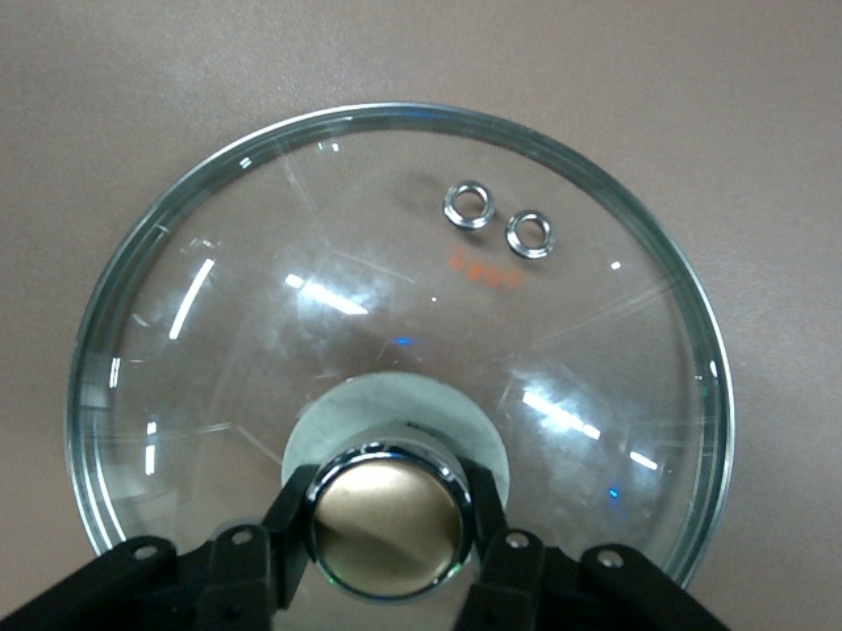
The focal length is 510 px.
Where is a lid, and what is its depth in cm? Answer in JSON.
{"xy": [437, 242], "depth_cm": 18.3}
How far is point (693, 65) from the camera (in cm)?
17.4
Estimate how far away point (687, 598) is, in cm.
9.6
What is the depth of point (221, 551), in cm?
11.0
